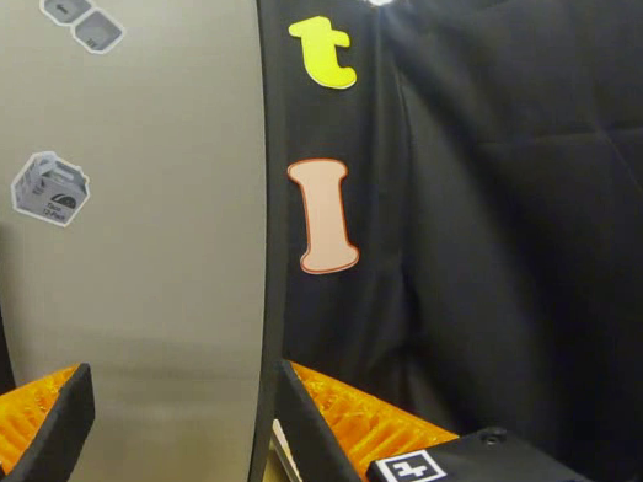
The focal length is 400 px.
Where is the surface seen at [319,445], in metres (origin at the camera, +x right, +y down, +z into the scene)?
(0.005, 0.069, 0.103)

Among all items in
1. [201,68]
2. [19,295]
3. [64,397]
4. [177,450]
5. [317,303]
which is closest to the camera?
[64,397]

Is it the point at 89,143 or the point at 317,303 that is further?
the point at 317,303

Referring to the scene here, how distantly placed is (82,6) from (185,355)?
1.106 ft

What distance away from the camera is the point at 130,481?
0.969ft

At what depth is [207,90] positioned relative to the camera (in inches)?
10.55

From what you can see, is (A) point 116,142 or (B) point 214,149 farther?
(B) point 214,149

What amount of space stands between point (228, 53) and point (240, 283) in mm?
212

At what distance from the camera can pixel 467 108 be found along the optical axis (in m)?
0.881

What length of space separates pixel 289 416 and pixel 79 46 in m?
0.300

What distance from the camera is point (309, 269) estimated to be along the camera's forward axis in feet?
3.092

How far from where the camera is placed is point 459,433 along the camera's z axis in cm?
90.2

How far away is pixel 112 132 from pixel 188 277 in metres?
0.139

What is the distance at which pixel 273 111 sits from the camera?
0.981ft

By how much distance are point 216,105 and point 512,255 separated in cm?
78.0

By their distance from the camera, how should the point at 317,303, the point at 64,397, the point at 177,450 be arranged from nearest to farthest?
the point at 64,397 < the point at 177,450 < the point at 317,303

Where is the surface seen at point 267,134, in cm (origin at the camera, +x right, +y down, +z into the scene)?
(-4.1, -9.6, 29.9)

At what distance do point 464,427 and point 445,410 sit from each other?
0.085m

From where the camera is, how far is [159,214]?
0.265m

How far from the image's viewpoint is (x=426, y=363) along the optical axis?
40.14 inches

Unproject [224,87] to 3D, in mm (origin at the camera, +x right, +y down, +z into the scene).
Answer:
(-70, -136, 275)

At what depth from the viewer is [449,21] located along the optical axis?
2.828 ft

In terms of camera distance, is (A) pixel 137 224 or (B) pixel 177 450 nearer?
(A) pixel 137 224
